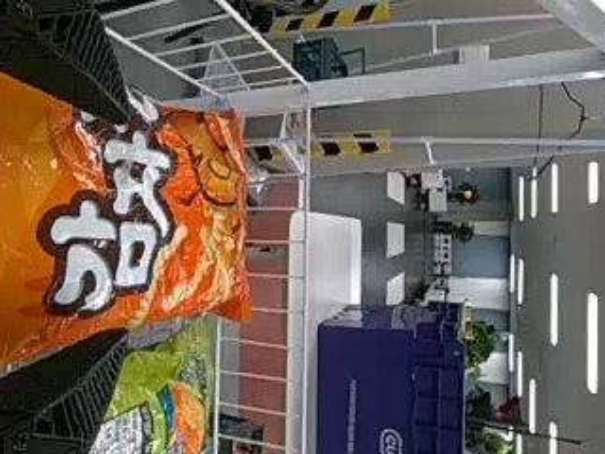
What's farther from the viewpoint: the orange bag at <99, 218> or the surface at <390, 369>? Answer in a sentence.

The surface at <390, 369> is further.

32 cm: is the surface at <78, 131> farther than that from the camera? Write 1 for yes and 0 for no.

0

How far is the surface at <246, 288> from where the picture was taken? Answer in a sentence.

I'd say 32.9 cm.

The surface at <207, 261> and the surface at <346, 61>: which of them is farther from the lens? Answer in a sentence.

I'd go with the surface at <346, 61>.

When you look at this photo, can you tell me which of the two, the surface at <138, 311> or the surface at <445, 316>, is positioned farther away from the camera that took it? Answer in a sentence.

The surface at <445, 316> is further away.

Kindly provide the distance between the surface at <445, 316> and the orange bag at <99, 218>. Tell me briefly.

Somewhere around 89.9 cm.

